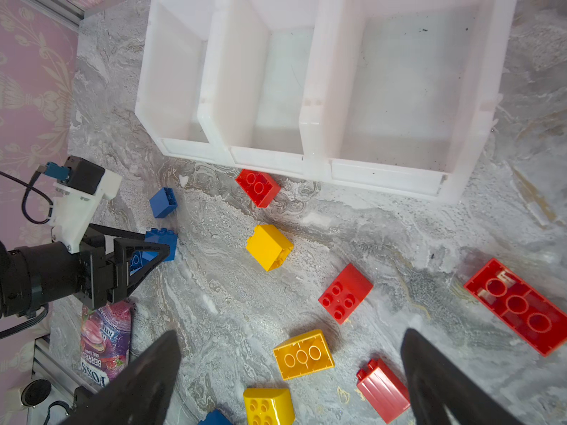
Operator: How far is the red lego @ (531, 315) from where the fingertips are in centimeters?
Robot: The distance separating the red lego @ (531, 315) from the fingertips is 20.3 cm.
Operator: How far is the yellow brick @ (268, 403) from where the fingertips are in centimeters?
Robot: The distance separating the yellow brick @ (268, 403) from the fingertips is 24.2 cm.
Operator: How far is the yellow lego @ (303, 357) from where the fingertips are in centimeters?
Robot: The distance separating the yellow lego @ (303, 357) from the fingertips is 19.3 cm.
